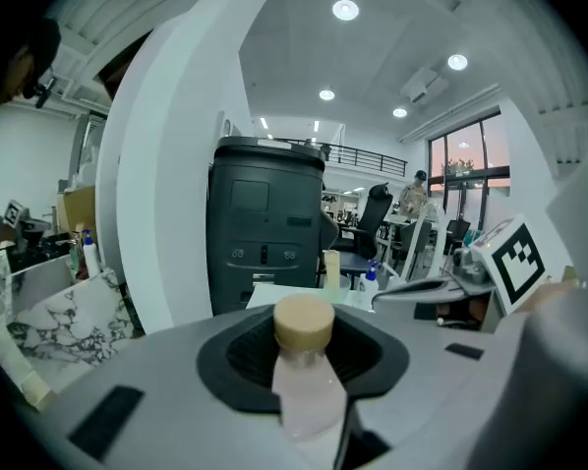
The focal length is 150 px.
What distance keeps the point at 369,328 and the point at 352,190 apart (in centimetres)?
630.6

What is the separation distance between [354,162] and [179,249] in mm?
6525

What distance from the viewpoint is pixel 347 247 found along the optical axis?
4.384 ft

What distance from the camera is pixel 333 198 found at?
5.526m

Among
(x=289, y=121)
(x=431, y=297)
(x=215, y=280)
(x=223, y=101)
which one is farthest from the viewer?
(x=289, y=121)

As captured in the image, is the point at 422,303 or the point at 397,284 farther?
the point at 397,284

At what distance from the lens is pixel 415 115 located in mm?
3314

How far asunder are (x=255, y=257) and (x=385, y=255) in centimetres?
192.9

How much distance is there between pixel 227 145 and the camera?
481 mm

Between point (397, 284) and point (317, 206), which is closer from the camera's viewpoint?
point (397, 284)

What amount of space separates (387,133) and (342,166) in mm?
2515

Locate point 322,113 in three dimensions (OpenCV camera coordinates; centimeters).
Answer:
(97.8, -442.9, 441.0)

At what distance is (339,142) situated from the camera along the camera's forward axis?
5261mm

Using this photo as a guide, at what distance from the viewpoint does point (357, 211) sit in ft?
17.685

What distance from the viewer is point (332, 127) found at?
4.861m

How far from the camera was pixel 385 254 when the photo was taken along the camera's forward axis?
187.5 cm

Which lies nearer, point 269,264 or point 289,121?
point 269,264

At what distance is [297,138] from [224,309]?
637.9cm

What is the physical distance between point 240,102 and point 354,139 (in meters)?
4.846

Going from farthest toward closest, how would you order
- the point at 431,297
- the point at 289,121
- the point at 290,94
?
the point at 289,121
the point at 290,94
the point at 431,297

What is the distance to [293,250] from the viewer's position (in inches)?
26.08

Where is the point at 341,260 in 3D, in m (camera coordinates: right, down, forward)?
(0.340, 0.181, 1.023)

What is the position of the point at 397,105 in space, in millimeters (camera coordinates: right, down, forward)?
(3400, -4304, 3268)
